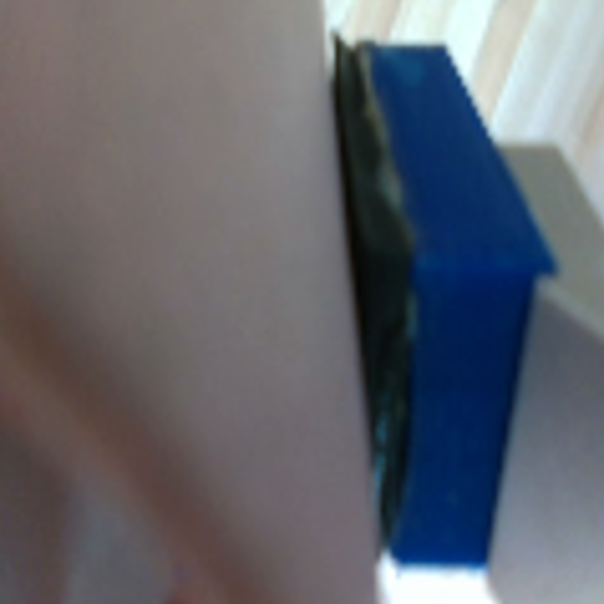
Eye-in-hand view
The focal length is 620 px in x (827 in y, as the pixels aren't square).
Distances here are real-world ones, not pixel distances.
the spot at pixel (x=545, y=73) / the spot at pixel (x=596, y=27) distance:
5 cm
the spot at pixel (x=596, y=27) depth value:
49 cm
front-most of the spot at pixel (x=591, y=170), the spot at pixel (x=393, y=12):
the spot at pixel (x=393, y=12)
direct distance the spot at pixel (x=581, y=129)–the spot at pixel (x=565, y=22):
7 cm
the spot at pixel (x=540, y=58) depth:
49 cm
